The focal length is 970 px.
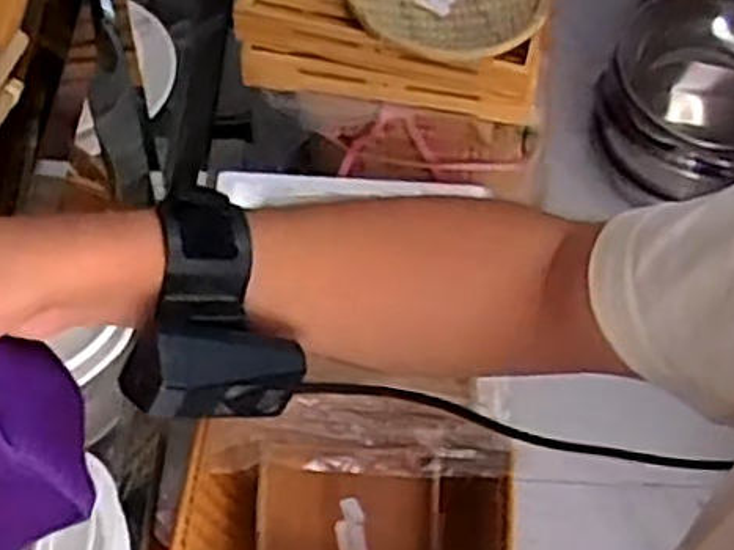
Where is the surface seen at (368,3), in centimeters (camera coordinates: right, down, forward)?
(0.0, -32.7, 120.2)

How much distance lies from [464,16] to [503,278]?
2.758ft

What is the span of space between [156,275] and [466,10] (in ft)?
3.023

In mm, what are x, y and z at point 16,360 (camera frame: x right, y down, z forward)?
(-139, 34, 378)

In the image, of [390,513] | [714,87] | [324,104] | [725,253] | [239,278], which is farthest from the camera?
[714,87]

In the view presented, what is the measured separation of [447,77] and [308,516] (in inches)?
21.24

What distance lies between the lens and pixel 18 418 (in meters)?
0.376

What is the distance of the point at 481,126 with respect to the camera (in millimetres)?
1236

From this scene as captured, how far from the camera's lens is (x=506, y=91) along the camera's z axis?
1187mm

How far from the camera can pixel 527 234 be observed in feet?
1.398

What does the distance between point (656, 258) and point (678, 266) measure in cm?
1.1

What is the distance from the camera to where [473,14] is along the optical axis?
120.0 cm

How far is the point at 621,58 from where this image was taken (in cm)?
178.0

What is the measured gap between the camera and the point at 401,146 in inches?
50.38

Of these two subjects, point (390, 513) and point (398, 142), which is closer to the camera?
point (390, 513)

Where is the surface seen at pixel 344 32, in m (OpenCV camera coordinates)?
(-0.027, -0.284, 1.164)

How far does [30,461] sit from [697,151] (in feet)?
4.965

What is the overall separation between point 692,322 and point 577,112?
1568 millimetres

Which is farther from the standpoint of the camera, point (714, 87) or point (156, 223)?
point (714, 87)

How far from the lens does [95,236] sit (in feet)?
1.174

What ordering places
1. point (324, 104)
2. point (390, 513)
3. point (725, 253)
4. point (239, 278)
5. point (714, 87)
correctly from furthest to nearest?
point (714, 87) > point (324, 104) > point (390, 513) > point (239, 278) > point (725, 253)

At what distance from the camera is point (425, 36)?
115.6 cm

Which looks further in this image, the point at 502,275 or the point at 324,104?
the point at 324,104
